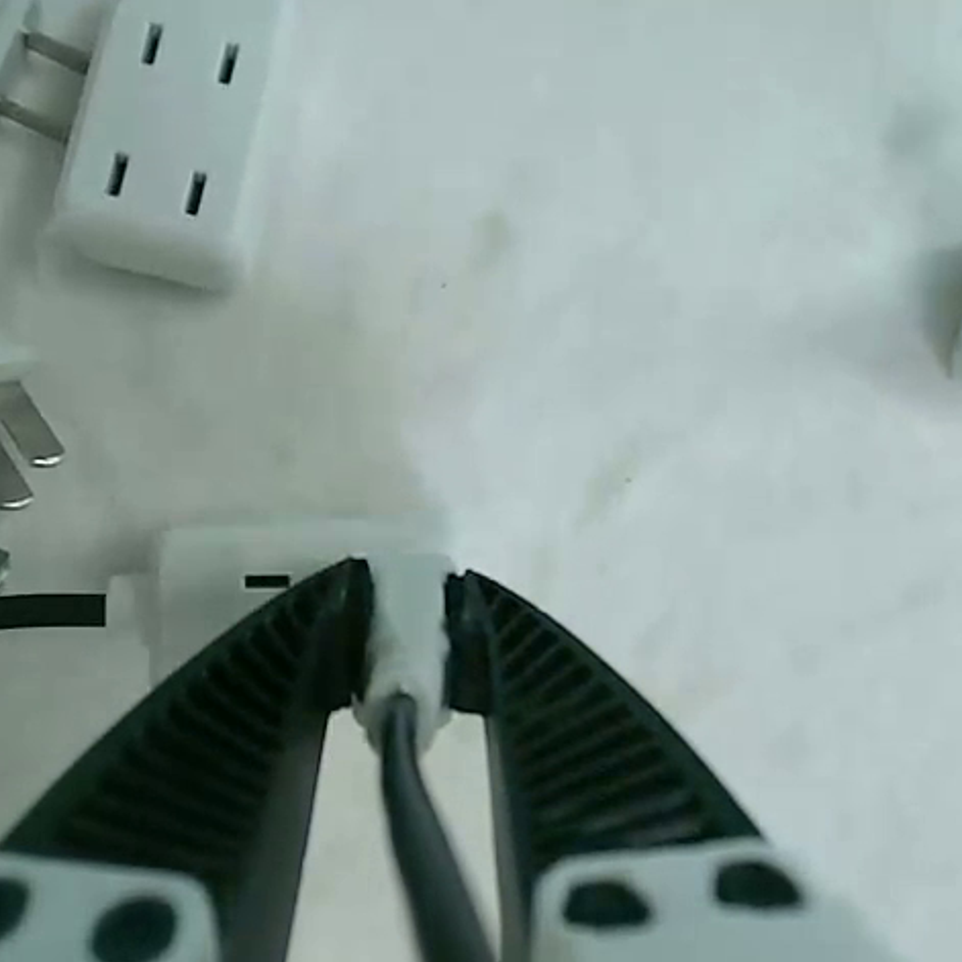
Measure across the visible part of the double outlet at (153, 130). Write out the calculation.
Actual size ≈ 2.7 cm
Edges: (74, 121), (256, 143)
Size in pixels = √((256 − 74)² + (143 − 121)²) = 183 px
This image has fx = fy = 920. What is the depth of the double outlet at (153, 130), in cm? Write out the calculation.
Depth = focal length × actual size ÷ size in pixels = 920 × 2.7 ÷ 183 = 13.6 cm
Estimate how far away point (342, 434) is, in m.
0.157
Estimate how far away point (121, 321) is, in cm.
15.3
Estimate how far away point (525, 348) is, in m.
0.162
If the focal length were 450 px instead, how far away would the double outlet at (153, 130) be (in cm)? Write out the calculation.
Depth = focal length × actual size ÷ size in pixels = 450 × 2.7 ÷ 183 = 6.6 cm
